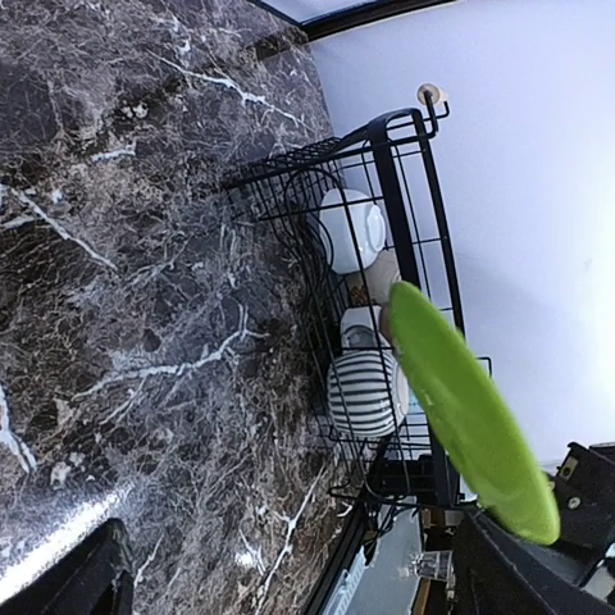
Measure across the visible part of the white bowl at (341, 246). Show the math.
Real size: about 10.0 cm
Edge pixels: (352, 190), (352, 272)
Apparent size = 272 - 190 = 82 px
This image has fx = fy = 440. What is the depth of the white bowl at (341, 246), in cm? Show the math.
Depth = focal length * real size / apparent size = 440 * 10.0 / 82 = 53.7 cm
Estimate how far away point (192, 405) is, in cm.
32.2
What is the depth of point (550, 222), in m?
0.637
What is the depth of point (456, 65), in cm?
62.1
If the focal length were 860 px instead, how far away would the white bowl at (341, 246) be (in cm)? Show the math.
Depth = focal length * real size / apparent size = 860 * 10.0 / 82 = 104.9 cm
